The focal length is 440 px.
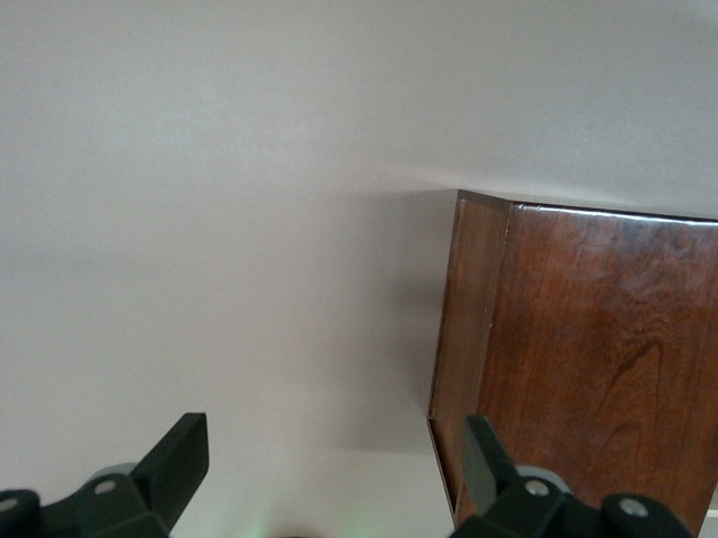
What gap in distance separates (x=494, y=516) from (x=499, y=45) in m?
0.576

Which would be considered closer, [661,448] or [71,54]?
[661,448]

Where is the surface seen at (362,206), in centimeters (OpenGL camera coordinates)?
(0.1, 9.0, -58.6)

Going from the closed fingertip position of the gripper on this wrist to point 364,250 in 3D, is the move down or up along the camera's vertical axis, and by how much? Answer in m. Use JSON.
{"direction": "up", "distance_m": 0.094}

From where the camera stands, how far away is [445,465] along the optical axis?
1.723 ft

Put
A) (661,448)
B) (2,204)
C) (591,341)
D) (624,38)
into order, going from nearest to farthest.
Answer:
(591,341)
(661,448)
(624,38)
(2,204)

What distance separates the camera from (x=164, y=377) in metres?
0.644

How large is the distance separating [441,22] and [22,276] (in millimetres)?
660

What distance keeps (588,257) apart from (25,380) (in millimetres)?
771

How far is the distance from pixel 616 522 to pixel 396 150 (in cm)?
52.3

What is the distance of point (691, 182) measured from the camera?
1.900ft

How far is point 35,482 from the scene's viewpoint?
684 mm

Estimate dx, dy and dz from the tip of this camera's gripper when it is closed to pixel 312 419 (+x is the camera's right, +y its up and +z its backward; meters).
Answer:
(-0.066, -0.160, -0.497)

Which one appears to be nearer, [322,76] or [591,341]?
[591,341]

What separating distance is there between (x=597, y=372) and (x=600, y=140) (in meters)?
0.324

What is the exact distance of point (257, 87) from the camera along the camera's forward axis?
0.551m

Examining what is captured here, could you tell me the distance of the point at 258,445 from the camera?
671mm

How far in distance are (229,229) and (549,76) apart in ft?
1.515

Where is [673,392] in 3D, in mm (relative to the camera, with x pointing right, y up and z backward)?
(299, -115, -415)

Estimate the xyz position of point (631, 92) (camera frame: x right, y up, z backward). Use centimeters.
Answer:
(34.4, 23.3, -55.2)

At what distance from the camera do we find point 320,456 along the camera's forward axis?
67.6cm

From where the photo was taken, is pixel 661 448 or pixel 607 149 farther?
pixel 607 149

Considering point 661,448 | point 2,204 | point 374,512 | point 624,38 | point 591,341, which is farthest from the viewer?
point 374,512

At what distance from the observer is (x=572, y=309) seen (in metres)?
0.396

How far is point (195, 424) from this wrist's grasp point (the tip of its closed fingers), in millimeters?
51

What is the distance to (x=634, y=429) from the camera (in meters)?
0.424

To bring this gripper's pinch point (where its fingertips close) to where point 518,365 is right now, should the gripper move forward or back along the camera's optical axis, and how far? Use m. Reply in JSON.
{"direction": "forward", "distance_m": 0.244}
